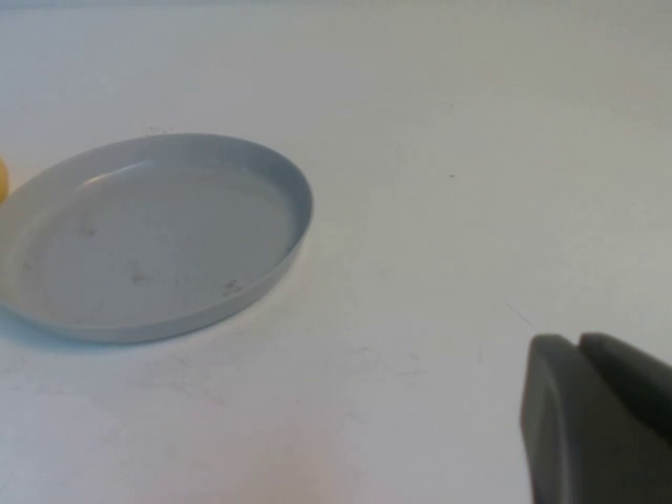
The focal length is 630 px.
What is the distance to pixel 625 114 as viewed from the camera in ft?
1.501

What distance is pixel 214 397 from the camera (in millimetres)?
283

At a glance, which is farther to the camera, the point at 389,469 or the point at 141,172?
the point at 141,172

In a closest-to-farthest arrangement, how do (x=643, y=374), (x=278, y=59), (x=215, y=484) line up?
1. (x=643, y=374)
2. (x=215, y=484)
3. (x=278, y=59)

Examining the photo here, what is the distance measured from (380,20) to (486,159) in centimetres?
25.6

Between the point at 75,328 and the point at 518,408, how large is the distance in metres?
0.206

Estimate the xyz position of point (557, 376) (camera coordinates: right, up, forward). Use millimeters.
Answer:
(34, -17, 99)

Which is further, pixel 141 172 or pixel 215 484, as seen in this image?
pixel 141 172

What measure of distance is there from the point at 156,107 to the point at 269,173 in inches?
5.86

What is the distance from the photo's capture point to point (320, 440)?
10.40 inches

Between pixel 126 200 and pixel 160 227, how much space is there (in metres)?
0.037

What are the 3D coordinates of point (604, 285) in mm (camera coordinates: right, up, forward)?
(137, -10, 325)

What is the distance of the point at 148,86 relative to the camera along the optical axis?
1.699 ft

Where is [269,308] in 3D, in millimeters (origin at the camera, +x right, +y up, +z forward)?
(-33, -22, 324)

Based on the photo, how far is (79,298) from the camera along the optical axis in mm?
329

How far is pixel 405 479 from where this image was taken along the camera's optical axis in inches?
9.82

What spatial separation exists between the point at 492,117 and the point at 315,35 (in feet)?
0.691

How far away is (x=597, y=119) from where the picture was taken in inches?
17.86

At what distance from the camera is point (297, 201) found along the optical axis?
37.3cm

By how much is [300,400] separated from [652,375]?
19.7 cm

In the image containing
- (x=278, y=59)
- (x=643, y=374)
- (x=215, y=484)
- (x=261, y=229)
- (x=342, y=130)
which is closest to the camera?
(x=643, y=374)

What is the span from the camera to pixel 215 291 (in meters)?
0.328

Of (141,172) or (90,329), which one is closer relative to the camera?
(90,329)
